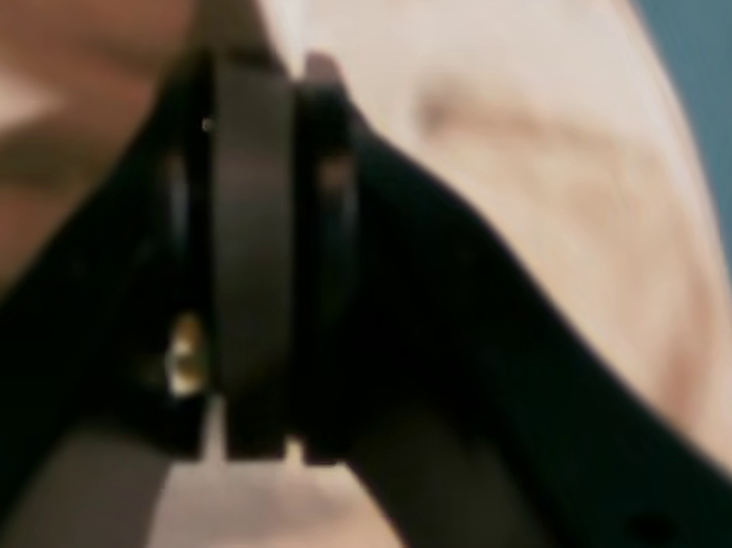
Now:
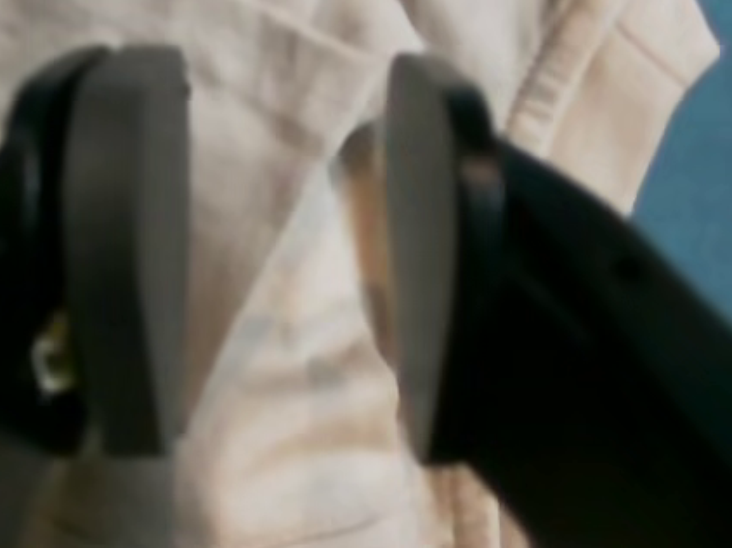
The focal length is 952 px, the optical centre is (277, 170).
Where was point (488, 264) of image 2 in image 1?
on the gripper
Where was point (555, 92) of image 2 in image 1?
out of view
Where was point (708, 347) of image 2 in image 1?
on the gripper
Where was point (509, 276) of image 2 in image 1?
on the gripper
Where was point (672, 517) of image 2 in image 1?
on the gripper
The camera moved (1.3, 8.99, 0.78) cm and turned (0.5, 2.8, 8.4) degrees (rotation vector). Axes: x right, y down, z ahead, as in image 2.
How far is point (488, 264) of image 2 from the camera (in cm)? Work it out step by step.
In image 1: it moves with the camera, so can't triangulate
Estimated depth ≈ 8.4 cm
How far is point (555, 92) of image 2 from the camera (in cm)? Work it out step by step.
In image 1: out of view, so can't triangulate
Estimated depth ≈ 16.7 cm
